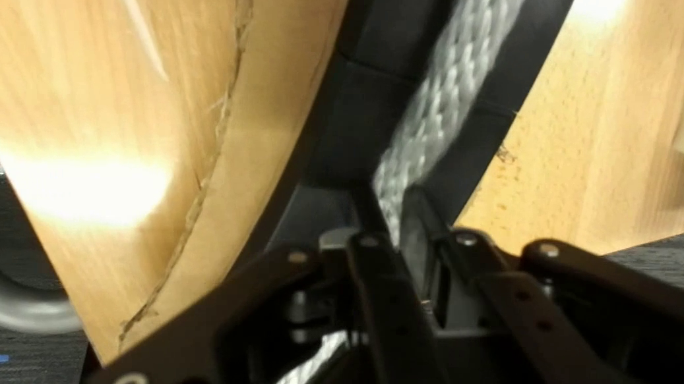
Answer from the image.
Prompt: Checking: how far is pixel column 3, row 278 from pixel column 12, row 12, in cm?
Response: 15.1 centimeters

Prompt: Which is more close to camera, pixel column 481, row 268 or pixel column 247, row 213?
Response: Pixel column 481, row 268

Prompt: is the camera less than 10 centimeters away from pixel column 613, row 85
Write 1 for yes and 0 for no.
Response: 0

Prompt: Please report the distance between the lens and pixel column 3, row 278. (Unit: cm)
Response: 25.4 centimeters

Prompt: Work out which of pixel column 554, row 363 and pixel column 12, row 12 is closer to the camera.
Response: Pixel column 554, row 363

